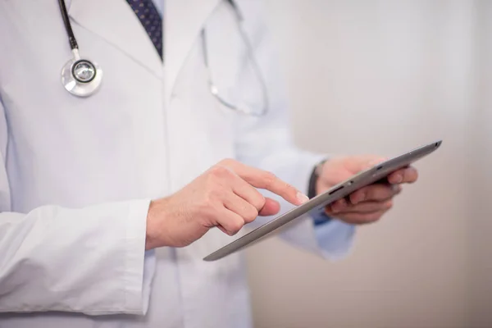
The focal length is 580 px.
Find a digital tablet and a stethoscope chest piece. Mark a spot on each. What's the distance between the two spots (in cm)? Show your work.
Digital tablet: at (325, 199), depth ~ 52.7 cm
Stethoscope chest piece: at (81, 76), depth ~ 59.6 cm
Difference across the image ~ 26.9 cm
Depth difference = 59.6 - 52.7 = 6.9 cm
Total distance = sqrt(difference across the image**2 + depth difference**2) = sqrt(26.9**2 + 6.9**2) = 27.8 cm
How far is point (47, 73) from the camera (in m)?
0.595
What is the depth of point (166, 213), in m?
0.566
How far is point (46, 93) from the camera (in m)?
0.597
